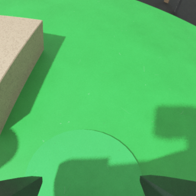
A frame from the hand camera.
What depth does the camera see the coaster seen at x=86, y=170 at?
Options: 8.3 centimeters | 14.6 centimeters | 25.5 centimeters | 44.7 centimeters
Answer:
14.6 centimeters
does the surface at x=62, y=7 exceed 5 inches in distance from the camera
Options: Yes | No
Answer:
Yes
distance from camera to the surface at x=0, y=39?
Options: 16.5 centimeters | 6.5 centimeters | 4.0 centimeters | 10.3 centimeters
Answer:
16.5 centimeters
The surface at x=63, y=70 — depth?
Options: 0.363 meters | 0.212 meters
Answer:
0.212 meters
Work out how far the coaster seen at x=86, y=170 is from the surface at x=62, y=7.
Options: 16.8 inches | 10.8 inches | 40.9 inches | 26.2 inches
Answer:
10.8 inches
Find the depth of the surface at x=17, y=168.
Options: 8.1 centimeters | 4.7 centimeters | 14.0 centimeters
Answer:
14.0 centimeters
